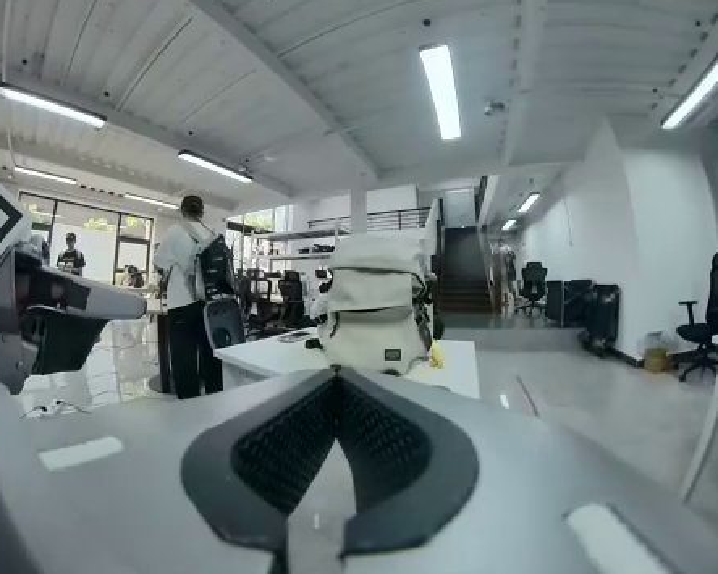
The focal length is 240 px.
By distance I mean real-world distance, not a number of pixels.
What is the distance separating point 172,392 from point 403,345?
6.740 feet

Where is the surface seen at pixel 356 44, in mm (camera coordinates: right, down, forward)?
(21, -1904, 1357)

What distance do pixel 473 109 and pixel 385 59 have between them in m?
1.237

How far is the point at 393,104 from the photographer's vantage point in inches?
84.39

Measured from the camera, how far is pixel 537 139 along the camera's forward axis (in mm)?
2543

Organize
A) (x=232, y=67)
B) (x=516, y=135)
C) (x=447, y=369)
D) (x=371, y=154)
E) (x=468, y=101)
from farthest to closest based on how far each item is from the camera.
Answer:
(x=371, y=154) → (x=516, y=135) → (x=468, y=101) → (x=232, y=67) → (x=447, y=369)

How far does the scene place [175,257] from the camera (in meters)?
1.334

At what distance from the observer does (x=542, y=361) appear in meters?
2.630

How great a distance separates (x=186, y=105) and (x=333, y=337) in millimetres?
2960

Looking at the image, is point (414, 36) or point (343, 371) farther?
point (414, 36)

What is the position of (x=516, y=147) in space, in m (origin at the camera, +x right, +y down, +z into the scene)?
(2.309, -1.895, 2.808)

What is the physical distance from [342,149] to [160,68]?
7.512 ft

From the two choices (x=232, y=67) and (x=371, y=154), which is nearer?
(x=232, y=67)

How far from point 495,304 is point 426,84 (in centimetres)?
447.8

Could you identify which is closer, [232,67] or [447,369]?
[447,369]

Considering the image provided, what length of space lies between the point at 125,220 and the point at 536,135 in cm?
727.7

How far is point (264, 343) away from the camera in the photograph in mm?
916

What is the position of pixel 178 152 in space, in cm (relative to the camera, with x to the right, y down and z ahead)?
(-219.0, -157.5, 219.4)

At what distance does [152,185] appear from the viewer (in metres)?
3.317

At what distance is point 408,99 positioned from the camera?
2057 mm

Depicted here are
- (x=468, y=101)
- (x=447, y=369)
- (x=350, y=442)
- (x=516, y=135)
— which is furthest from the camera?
(x=516, y=135)

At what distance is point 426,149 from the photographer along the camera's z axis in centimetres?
309.5

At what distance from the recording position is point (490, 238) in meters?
4.860
